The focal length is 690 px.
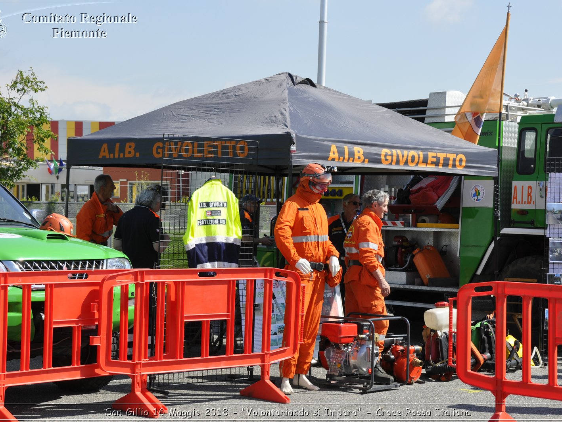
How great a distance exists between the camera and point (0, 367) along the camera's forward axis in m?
5.09

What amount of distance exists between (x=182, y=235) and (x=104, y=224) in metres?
1.05

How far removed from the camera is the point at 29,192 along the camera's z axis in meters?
41.5

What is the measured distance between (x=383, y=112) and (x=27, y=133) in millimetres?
12927

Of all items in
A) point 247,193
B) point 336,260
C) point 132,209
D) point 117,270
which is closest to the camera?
point 117,270

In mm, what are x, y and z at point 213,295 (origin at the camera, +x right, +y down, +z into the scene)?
(-595, 746, 6061)

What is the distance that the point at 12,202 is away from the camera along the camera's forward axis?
7.28m

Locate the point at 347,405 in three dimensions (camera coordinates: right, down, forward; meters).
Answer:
(0.60, 1.76, 6.22)

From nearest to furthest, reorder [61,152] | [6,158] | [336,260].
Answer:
1. [336,260]
2. [6,158]
3. [61,152]

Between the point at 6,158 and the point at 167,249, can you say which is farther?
the point at 6,158

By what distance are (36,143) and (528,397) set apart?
1645 cm

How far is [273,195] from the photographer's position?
12.5 meters

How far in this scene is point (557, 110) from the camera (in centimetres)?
933

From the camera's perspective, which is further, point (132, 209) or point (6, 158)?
point (6, 158)

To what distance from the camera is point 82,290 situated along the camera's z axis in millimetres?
5560

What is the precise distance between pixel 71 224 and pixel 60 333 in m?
1.95

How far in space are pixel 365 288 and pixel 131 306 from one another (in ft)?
8.77

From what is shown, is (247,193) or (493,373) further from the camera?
(247,193)

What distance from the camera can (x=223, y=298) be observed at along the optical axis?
20.1ft

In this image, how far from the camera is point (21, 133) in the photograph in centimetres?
1883

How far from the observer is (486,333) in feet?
25.6

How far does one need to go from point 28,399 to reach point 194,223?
7.26 ft

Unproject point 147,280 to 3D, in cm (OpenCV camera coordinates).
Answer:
(-109, 57, 564)
